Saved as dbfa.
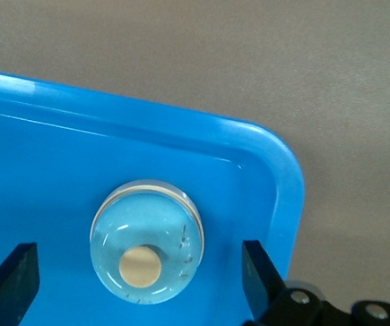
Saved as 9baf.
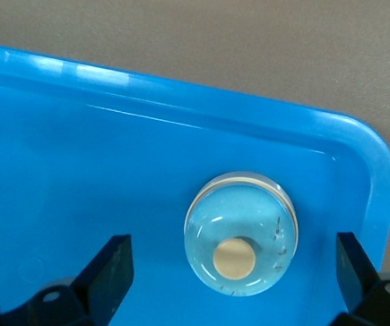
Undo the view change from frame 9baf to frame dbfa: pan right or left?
left
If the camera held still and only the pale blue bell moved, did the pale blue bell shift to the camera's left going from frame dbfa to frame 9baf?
no
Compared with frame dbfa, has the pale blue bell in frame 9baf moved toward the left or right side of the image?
right
